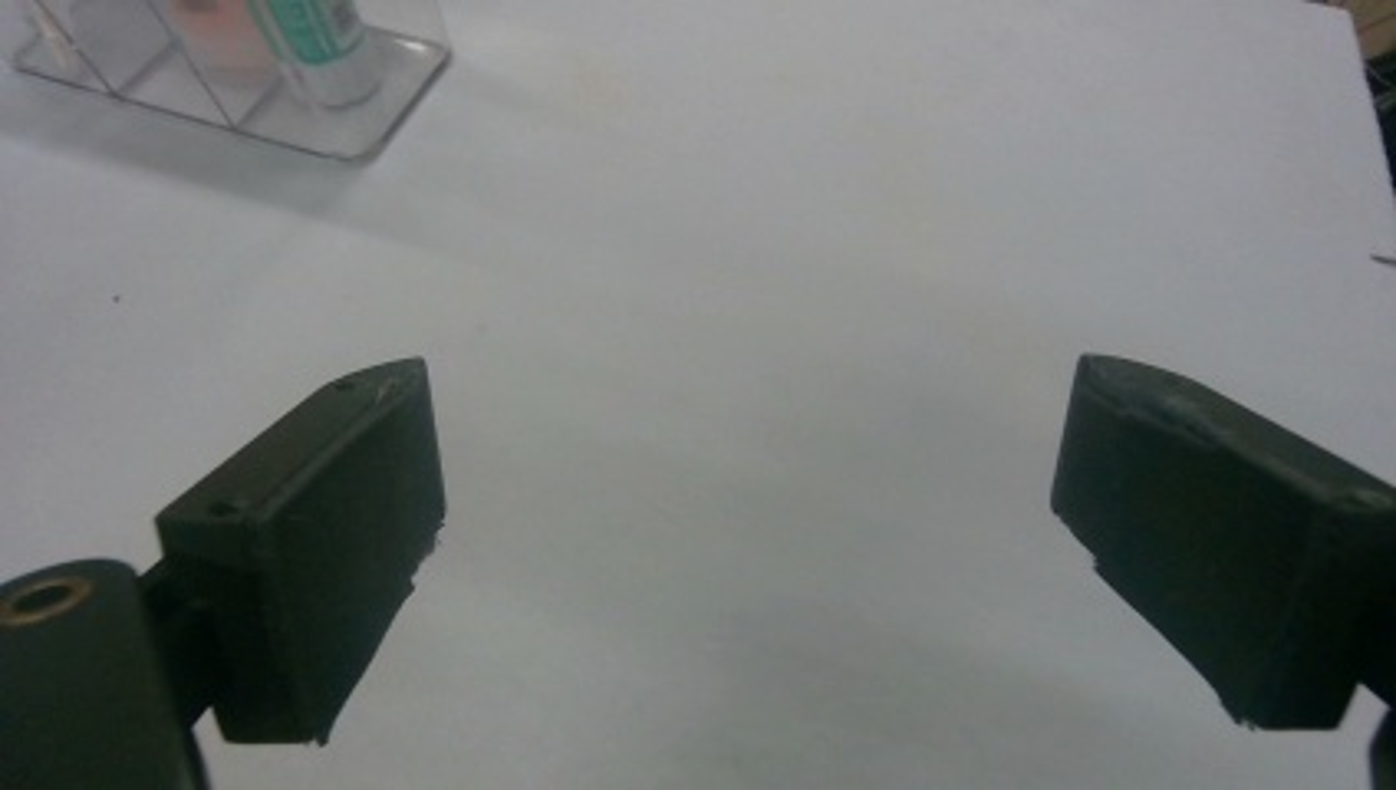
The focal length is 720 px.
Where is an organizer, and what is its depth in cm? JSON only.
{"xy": [304, 74], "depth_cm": 18.7}
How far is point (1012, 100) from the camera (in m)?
0.236
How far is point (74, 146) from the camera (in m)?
0.209
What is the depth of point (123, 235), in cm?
19.5
